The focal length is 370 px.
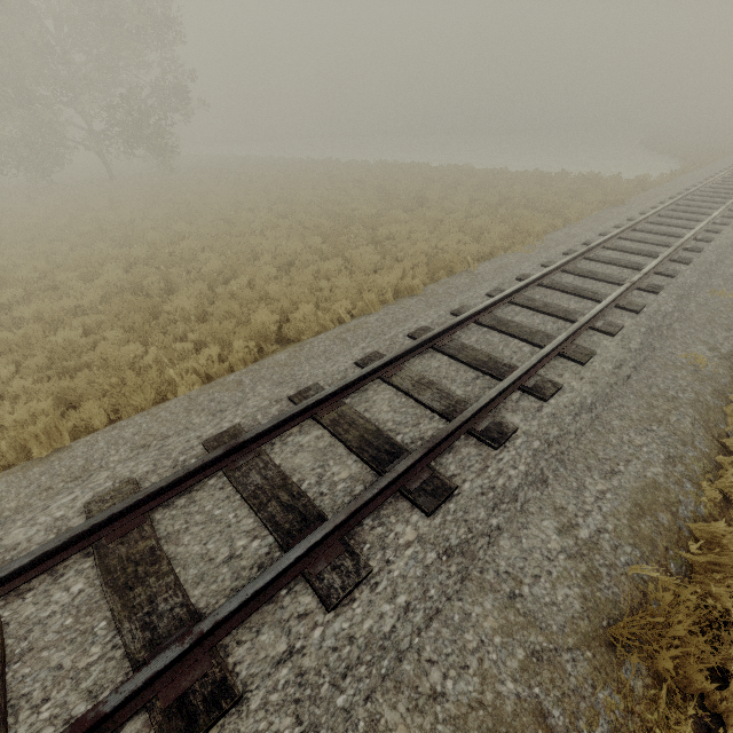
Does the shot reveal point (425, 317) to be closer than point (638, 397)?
No

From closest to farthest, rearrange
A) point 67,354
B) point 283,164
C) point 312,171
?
point 67,354, point 312,171, point 283,164

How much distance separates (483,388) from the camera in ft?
17.1

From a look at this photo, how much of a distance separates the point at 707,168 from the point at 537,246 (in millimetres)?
21647

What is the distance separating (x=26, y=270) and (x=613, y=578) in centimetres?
1459

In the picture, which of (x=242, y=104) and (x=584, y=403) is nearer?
(x=584, y=403)

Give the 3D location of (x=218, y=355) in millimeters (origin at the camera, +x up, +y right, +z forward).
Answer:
(212, -2887, 7133)

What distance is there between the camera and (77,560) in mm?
3316

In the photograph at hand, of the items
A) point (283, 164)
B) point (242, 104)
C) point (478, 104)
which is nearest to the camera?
point (283, 164)

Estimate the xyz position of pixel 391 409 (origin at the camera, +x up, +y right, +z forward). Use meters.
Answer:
(-0.57, 0.33, 4.89)

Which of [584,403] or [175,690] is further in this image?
[584,403]

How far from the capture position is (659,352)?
6.11 meters

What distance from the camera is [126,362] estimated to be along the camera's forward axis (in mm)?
6746

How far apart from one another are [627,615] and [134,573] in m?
4.20

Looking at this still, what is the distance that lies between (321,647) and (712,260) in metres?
12.2

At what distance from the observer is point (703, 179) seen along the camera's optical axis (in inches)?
725

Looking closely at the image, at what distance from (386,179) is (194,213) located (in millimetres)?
12789

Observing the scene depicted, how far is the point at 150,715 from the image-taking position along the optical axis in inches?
94.6

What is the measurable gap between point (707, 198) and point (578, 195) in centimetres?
467

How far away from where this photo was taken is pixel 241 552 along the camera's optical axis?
11.0ft

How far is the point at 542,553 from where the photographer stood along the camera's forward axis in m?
3.40

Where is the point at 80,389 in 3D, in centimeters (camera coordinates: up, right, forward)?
(-37, -455, 584)

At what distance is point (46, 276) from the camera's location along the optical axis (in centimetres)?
1059
